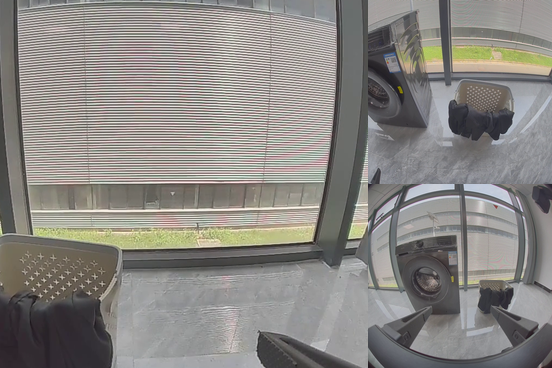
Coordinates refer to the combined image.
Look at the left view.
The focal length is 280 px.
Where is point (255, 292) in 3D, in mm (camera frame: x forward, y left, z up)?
(1118, -300, -433)

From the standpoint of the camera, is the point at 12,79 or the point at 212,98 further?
the point at 212,98

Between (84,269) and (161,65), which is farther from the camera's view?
(161,65)

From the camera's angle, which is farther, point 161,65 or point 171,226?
point 171,226

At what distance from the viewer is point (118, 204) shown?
3.963ft

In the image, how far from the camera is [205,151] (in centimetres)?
122.5

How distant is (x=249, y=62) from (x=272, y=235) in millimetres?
816

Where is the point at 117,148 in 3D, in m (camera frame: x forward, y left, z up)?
(1.140, 0.272, 0.148)

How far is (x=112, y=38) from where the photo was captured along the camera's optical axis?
3.344 ft

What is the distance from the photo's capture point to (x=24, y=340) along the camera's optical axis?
16.51 inches

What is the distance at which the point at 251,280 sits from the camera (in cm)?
120.3

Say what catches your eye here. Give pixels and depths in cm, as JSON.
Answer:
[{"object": "building", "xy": [171, 67], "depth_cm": 110.0}]

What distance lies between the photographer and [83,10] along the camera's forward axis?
3.154 ft

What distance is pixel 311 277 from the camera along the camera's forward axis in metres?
1.241

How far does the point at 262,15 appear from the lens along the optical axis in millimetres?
1120

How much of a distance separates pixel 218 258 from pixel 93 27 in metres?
1.121

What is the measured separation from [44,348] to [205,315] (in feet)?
2.110

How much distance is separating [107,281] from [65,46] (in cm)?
89.4
